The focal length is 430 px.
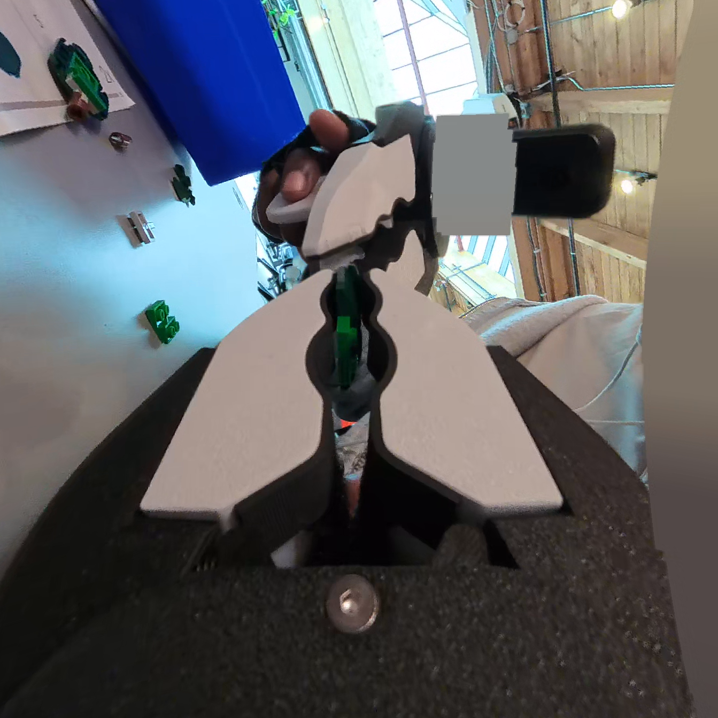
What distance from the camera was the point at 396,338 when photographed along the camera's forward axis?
0.098 meters

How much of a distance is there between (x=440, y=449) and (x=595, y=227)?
15.193 feet

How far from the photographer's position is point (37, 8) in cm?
18.2

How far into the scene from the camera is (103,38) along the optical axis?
26.6cm

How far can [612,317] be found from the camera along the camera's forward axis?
364mm

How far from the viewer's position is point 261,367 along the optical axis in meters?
0.091

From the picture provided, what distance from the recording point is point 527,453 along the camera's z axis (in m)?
0.074

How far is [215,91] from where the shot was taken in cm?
31.5

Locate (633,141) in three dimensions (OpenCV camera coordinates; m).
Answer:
(2.161, -1.736, 3.222)

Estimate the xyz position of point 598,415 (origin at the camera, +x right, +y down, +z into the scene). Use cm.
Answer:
(15.8, 3.4, 29.5)

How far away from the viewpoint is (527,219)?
4.350 metres

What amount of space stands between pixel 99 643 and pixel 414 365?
0.064 meters

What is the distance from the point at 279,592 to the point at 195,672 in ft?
0.035

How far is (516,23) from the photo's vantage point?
3.483 metres

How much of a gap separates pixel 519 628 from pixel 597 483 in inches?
1.13

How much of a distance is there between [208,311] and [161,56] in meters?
0.203

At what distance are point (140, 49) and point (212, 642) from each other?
1.236 ft

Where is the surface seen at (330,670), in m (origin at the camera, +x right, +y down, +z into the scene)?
(-0.003, 0.031, 0.049)
